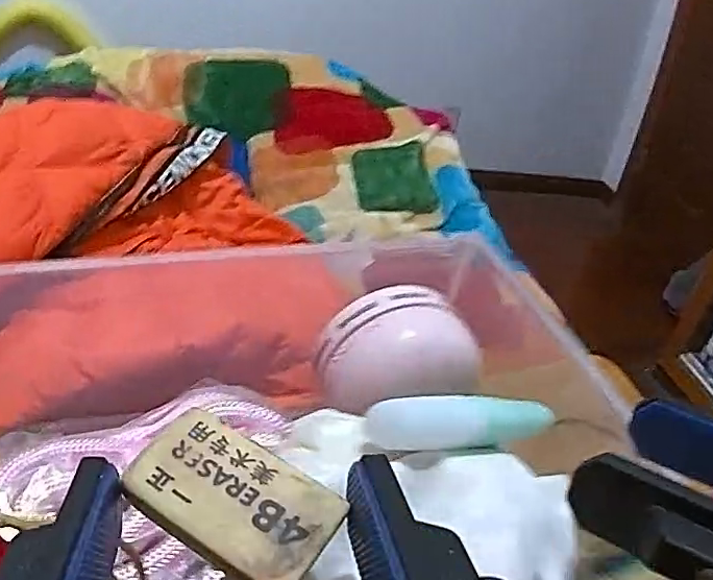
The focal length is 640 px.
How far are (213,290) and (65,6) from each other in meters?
1.574

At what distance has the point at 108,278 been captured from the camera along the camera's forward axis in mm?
191

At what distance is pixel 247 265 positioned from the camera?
0.699 feet

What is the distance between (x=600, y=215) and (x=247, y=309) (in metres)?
2.464

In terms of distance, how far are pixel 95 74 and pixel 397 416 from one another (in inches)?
36.34

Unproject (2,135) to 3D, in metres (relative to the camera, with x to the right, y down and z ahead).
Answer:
(-0.189, -0.087, 0.303)

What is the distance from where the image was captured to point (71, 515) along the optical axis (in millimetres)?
90

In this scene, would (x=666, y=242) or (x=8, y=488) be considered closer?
(x=8, y=488)

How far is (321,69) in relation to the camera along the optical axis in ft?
3.076

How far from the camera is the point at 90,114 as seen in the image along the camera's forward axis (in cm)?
34.9

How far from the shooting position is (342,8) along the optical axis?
1.744m

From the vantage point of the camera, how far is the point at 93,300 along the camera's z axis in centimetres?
19.2

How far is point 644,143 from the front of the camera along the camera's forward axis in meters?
2.328

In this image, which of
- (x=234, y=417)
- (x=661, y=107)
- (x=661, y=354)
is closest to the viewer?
(x=234, y=417)

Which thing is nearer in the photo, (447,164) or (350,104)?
(447,164)

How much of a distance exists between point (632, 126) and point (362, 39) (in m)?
1.246

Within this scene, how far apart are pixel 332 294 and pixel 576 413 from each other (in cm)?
9.9

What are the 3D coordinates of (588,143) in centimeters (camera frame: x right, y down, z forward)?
(95.9, -58.8, 244.7)

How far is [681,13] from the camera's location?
203.8 centimetres

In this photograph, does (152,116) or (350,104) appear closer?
(152,116)

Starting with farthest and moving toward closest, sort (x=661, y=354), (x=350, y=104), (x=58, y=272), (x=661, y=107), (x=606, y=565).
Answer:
(x=661, y=107) > (x=661, y=354) > (x=350, y=104) > (x=58, y=272) > (x=606, y=565)

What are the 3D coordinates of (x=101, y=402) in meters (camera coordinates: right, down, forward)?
(-0.091, 0.041, 0.216)

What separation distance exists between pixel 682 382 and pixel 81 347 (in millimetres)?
1627
